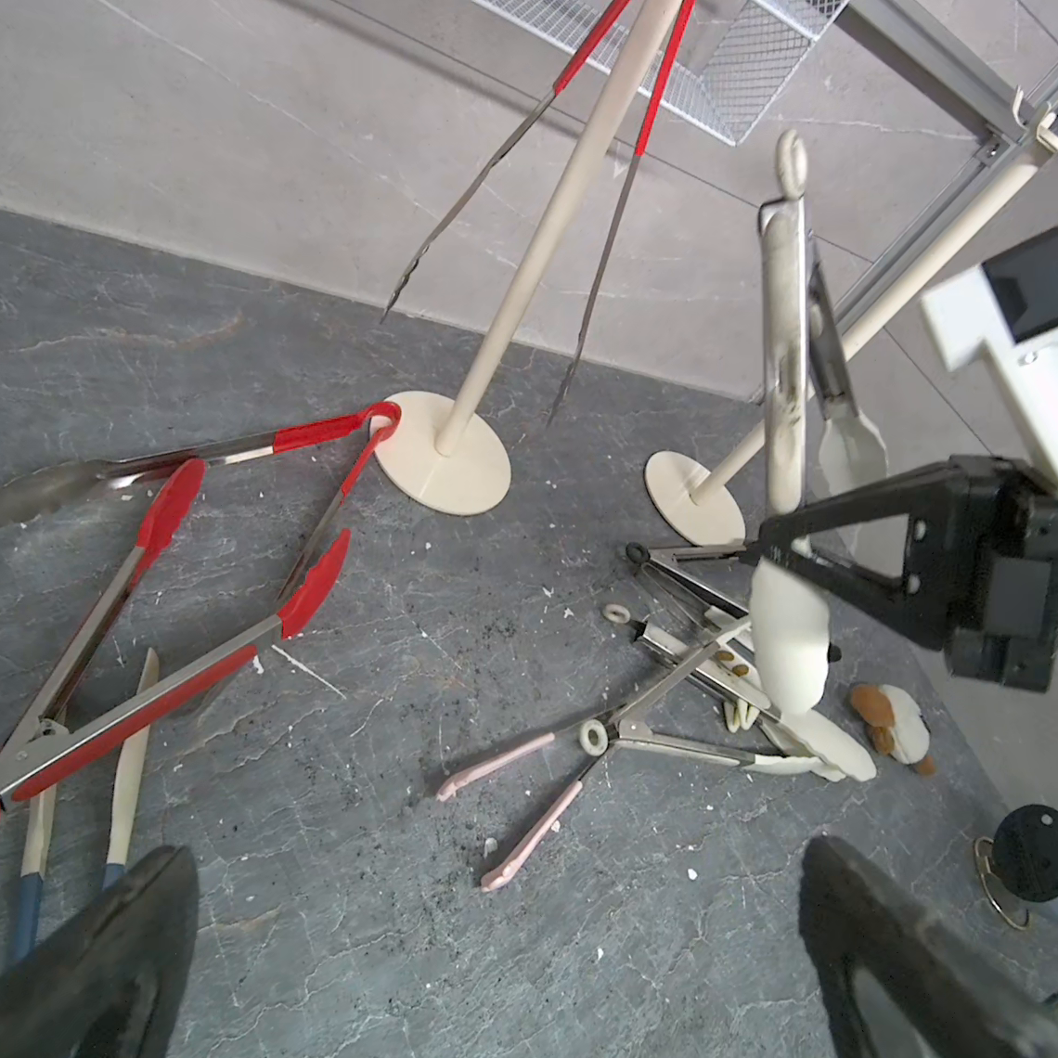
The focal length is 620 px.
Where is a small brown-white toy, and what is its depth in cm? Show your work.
Location: (891, 722)
Edges: (871, 684), (923, 772)
Size in pixels = √((923 − 871)² + (772 − 684)²) = 102 px
Real size ≈ 9.5 cm
Distance from the camera = focal length × real size / size in pixels = 620 × 9.5 / 102 = 57.7 cm
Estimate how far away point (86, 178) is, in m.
0.531
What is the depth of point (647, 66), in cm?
35.6
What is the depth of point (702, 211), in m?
0.710
